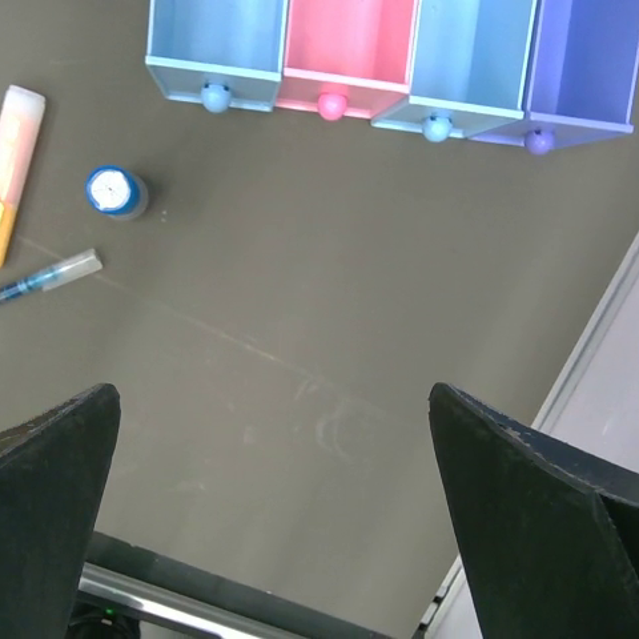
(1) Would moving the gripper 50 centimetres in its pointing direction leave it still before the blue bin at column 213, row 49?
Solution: No.
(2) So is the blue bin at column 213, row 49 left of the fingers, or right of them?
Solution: Left.
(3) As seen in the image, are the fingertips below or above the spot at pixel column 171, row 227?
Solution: Below.
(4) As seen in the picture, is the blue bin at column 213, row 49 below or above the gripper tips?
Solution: Above.
